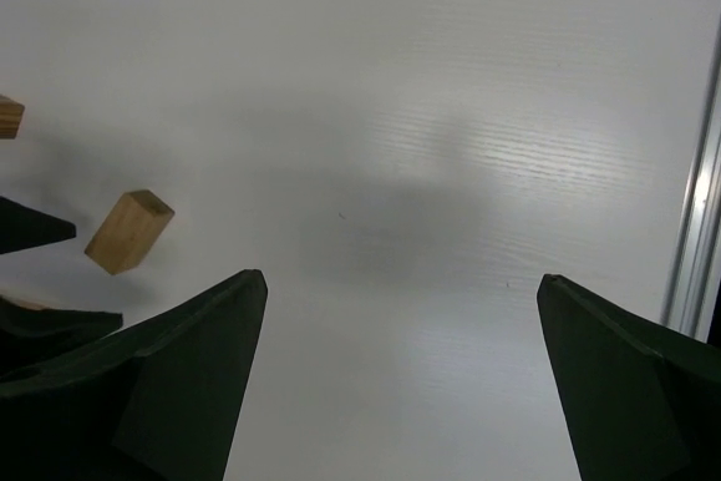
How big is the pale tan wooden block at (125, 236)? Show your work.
Actual size ≈ 6.6 cm
Edges: (103, 269), (154, 196)
Apparent size = √((154 − 103)² + (269 − 196)²) = 89 px
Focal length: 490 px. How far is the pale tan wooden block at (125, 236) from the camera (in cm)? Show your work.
Distance = focal length × actual size / apparent size = 490 × 6.6 / 89 = 36.3 cm
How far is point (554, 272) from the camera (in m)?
0.37
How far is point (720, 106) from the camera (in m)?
0.34
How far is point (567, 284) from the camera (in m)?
0.13
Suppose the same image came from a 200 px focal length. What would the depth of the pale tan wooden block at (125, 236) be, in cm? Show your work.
Distance = focal length × actual size / apparent size = 200 × 6.6 / 89 = 14.8 cm
